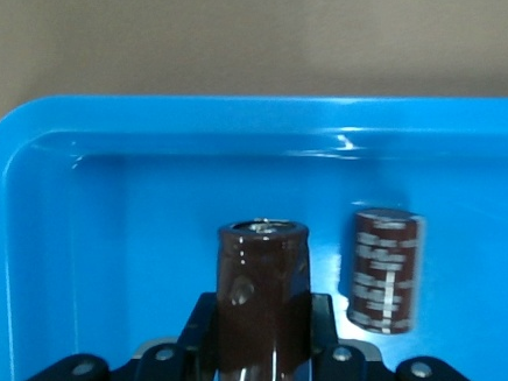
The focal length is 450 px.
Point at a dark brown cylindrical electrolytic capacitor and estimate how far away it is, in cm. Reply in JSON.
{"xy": [388, 233], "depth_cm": 17.5}
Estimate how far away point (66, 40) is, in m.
0.197
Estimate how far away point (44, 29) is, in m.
0.196
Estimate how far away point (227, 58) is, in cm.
19.7
